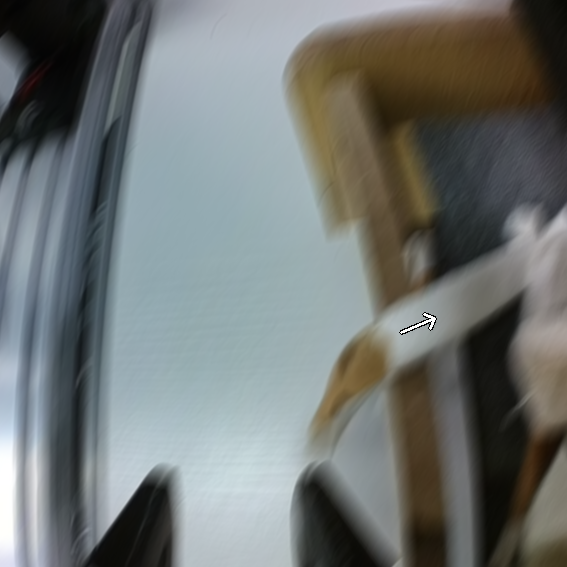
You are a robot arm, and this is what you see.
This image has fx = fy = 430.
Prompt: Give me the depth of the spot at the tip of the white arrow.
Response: 0.077 m.

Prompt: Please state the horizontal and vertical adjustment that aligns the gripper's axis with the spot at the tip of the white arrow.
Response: Right: 0.039 m, up: 0.046 m.

